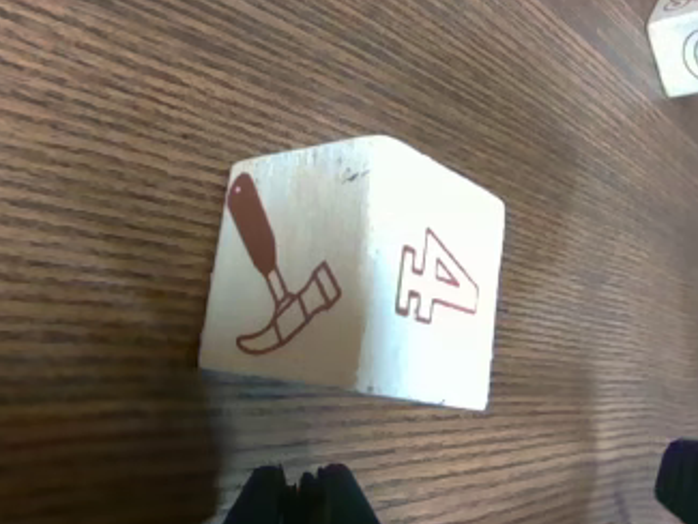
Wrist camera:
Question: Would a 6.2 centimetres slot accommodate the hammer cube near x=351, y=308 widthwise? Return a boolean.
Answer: True

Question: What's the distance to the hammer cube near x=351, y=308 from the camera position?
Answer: About 8 centimetres

